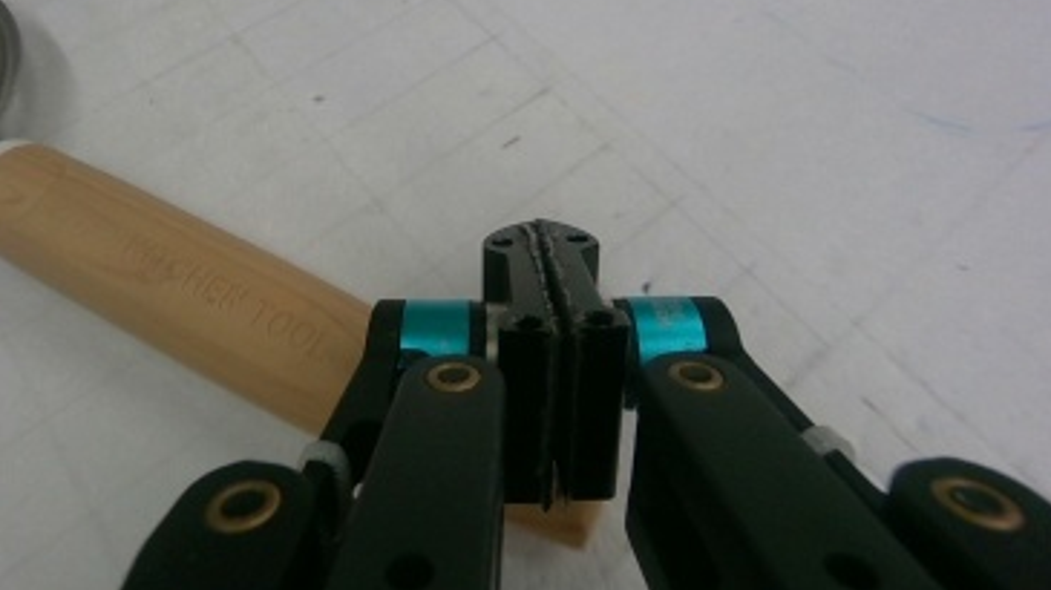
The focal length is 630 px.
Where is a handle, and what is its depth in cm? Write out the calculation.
Pixel: (220, 303)
Endpoints: (126, 325), (187, 214)
Size in the image = √((187 − 126)² + (325 − 214)²) = 127 px
Real size ≈ 2.2 cm
Distance from the camera = focal length × real size / size in the image = 630 × 2.2 / 127 = 10.9 cm
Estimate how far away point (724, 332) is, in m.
0.078
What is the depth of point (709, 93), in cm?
14.1
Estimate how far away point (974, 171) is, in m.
0.132
